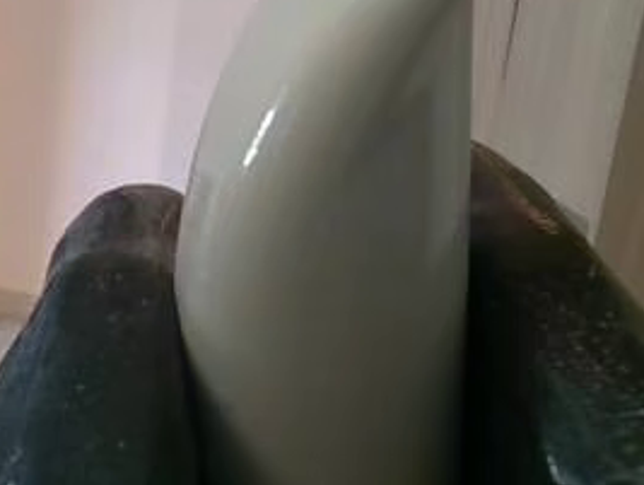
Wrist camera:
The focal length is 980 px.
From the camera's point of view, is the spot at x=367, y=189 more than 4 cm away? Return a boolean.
True
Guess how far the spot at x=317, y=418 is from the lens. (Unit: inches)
Approximately 2.6 in.
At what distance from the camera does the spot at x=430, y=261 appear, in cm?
The depth is 6.4 cm.
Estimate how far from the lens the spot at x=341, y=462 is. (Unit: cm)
Its depth is about 6.7 cm.
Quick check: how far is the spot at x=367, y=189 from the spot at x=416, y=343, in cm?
~1.1 cm
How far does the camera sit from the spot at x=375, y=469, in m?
Looks like 0.067 m.
